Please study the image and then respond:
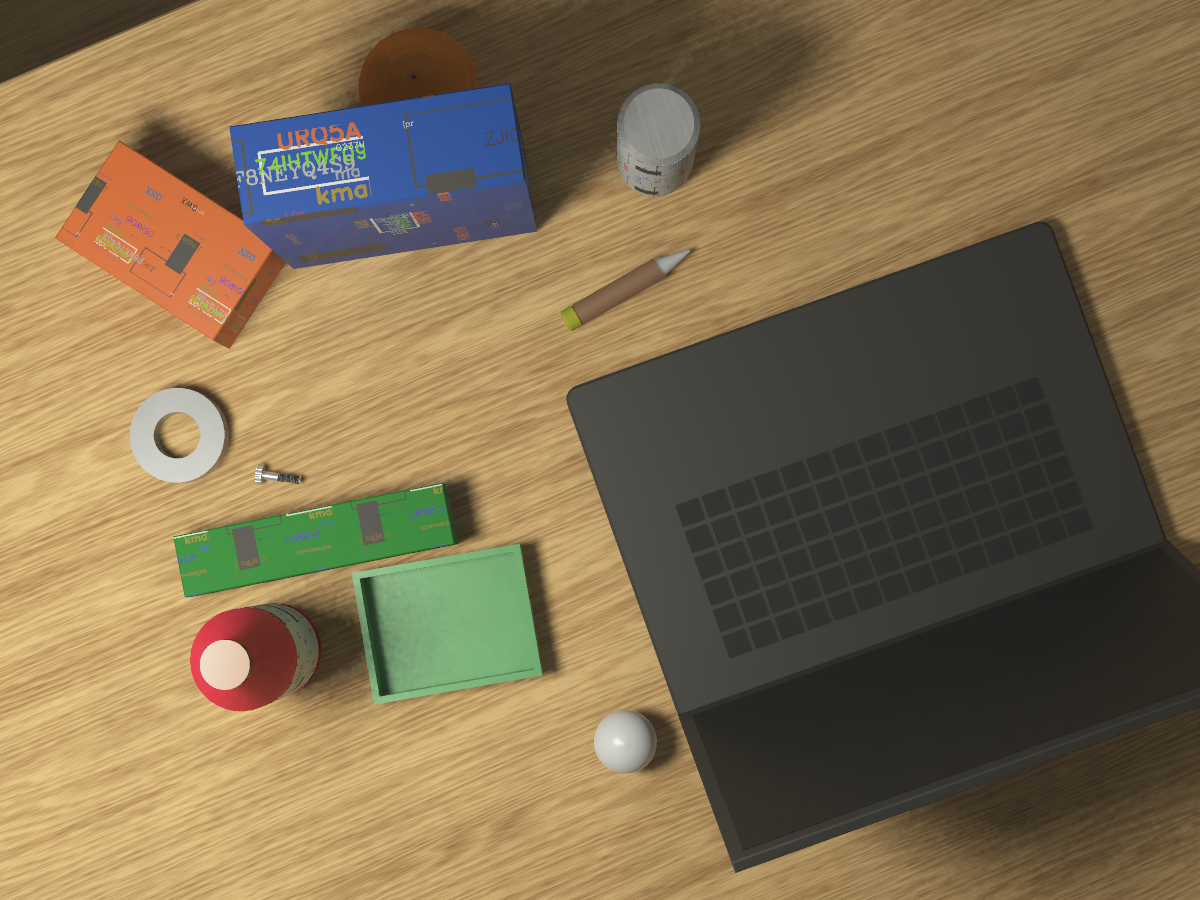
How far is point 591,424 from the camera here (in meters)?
1.566

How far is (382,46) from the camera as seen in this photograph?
1.528 m

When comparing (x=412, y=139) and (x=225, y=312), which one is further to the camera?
(x=225, y=312)

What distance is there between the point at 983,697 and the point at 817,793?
12.9cm

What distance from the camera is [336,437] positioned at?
5.178 feet

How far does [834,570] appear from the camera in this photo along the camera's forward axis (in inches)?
61.41

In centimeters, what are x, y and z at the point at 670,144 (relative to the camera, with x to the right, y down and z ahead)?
(4.5, -19.4, 145.1)

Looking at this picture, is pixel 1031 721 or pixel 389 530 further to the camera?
pixel 389 530

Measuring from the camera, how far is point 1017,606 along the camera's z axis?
1540mm

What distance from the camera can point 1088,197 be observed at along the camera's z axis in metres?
1.583

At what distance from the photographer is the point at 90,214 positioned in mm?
1519

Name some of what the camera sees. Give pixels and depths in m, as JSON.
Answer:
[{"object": "box", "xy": [315, 540], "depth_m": 1.535}]

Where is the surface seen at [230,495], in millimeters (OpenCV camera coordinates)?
(-255, 31, 1577)

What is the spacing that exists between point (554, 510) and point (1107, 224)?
0.431 metres

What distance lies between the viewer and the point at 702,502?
1.563 meters

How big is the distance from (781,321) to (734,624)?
210 mm

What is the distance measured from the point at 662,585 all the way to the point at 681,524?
4.4 cm

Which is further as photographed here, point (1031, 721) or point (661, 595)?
point (661, 595)
